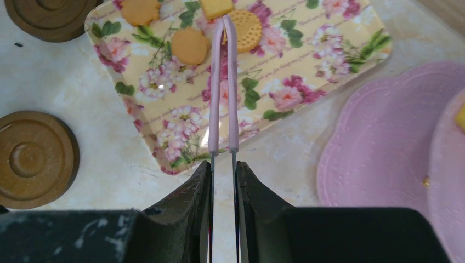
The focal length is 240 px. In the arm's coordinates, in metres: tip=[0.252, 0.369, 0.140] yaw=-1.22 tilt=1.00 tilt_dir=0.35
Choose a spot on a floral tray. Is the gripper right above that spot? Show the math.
Floral tray: pixel (325, 42)
Where the gripper would land: (228, 164)
Gap right in the picture: about 0.112 m
Gap up in the picture: about 0.141 m
Picture right, in the arm's axes = (cos(yaw), sin(yaw)) = (cos(-1.22), sin(-1.22)) = (0.344, -0.939)
Picture up, in the arm's axes = (-sin(yaw), cos(yaw)) = (0.939, 0.344)
Move = gap right * picture right + gap up * picture up = 0.112 * (0.344, -0.939) + 0.141 * (0.939, 0.344) = (0.171, -0.057) m
New position = tip + move = (0.252, 0.369) + (0.171, -0.057) = (0.423, 0.312) m
Length of the move = sqrt(0.171^2 + (-0.057)^2) = 0.180 m
Lined up (within 0.02 m)? 0.180 >= 0.02, so no
